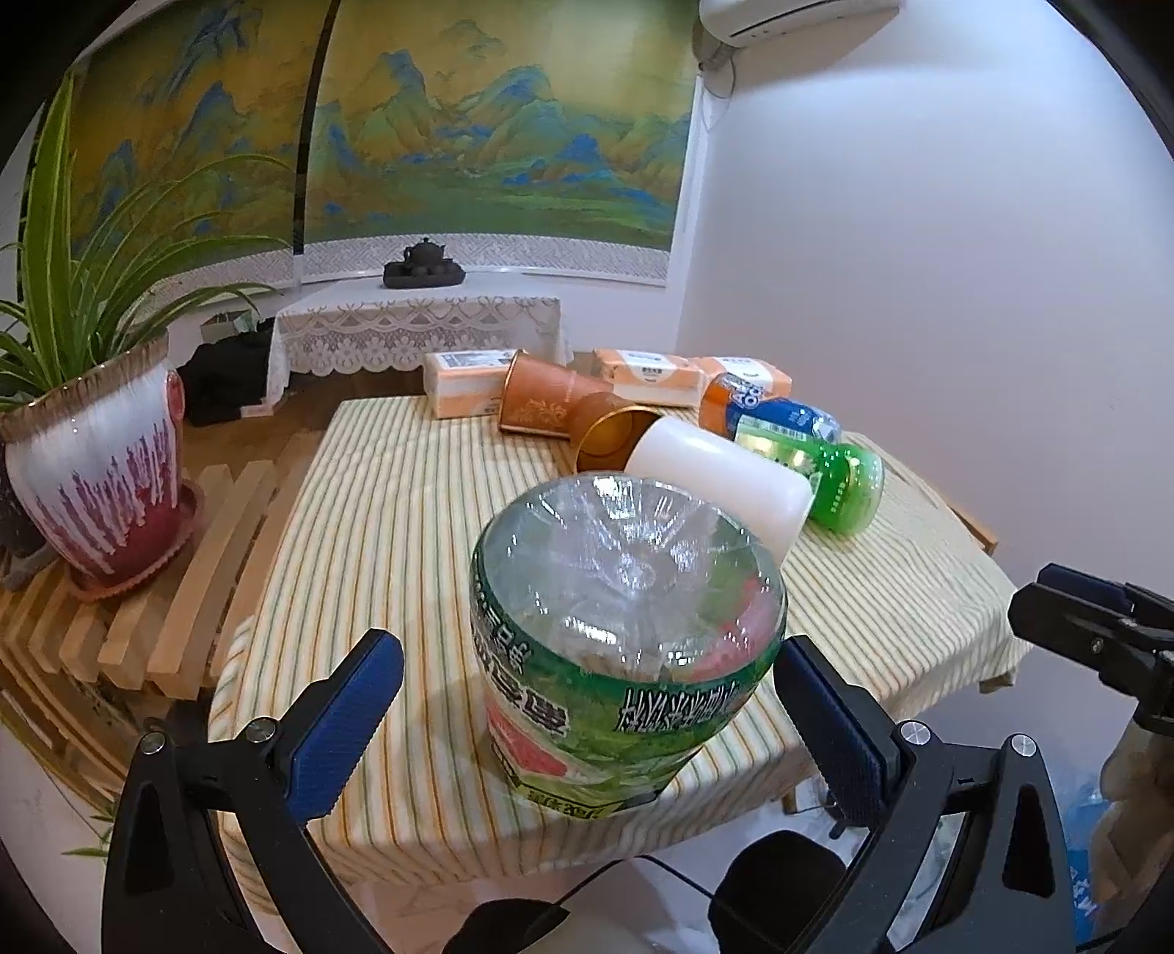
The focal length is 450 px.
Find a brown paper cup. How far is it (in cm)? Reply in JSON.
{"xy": [540, 392], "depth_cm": 35.0}
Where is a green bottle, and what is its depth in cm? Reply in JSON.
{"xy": [845, 475], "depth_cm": 28.5}
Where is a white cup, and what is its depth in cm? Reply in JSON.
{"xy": [768, 498], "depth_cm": 21.7}
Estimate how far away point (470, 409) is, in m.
0.407
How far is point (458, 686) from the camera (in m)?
0.179
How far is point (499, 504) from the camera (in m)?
0.297
